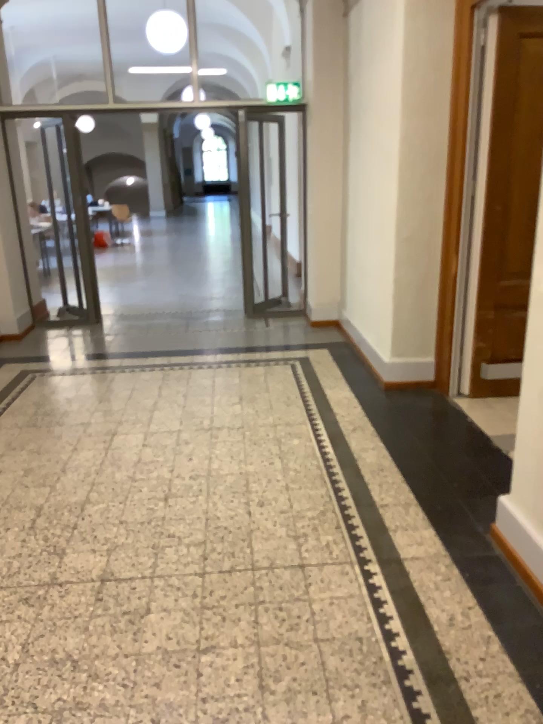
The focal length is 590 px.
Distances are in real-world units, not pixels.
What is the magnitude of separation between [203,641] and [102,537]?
817mm

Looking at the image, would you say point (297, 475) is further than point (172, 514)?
Yes

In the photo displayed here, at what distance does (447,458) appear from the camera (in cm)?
325

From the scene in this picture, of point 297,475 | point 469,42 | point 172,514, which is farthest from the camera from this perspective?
point 469,42

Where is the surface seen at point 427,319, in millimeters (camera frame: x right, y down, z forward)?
(1094, -241, 4148)

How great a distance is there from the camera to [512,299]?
3932mm

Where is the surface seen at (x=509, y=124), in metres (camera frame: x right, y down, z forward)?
(1.44, -1.38, 3.58)

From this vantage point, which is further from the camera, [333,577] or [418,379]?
[418,379]

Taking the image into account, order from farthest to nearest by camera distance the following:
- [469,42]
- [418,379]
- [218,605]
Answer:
[418,379] > [469,42] > [218,605]

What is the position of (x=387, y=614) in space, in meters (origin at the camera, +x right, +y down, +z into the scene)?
(0.42, 0.94, 2.14)

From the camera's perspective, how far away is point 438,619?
210cm

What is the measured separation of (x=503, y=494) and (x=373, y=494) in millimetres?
597

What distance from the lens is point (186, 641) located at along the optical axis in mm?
2039

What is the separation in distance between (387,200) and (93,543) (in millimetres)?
2846

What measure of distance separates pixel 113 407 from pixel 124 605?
205 centimetres

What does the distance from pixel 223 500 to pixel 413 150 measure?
252 centimetres

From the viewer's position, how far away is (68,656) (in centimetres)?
199

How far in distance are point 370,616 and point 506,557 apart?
0.66m

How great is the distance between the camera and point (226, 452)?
3408 mm

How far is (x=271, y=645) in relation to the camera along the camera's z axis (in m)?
2.02

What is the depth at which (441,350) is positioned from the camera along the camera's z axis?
13.5 ft

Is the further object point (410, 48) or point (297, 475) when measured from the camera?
point (410, 48)

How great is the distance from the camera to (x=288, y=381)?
4.47m
